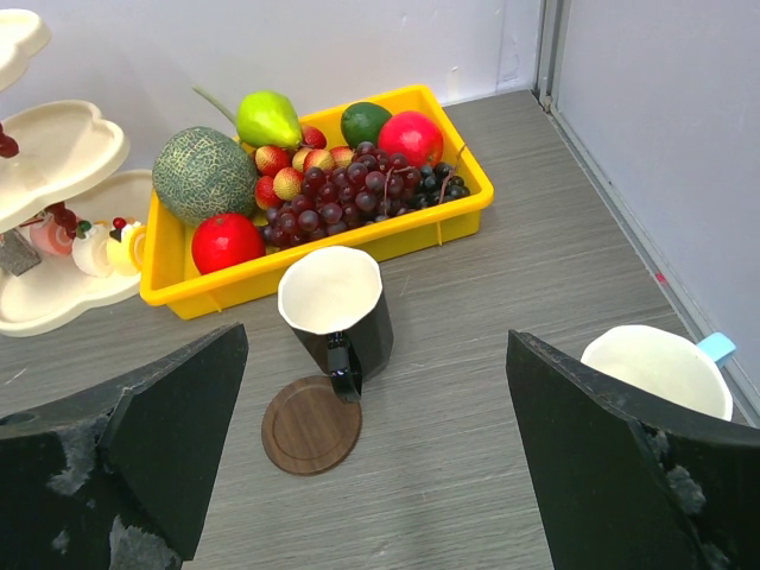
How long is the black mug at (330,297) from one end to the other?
11.8 centimeters
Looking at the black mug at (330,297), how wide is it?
7.2 centimeters
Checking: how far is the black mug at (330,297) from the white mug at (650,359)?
23.2 centimeters
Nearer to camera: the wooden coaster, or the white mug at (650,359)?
the white mug
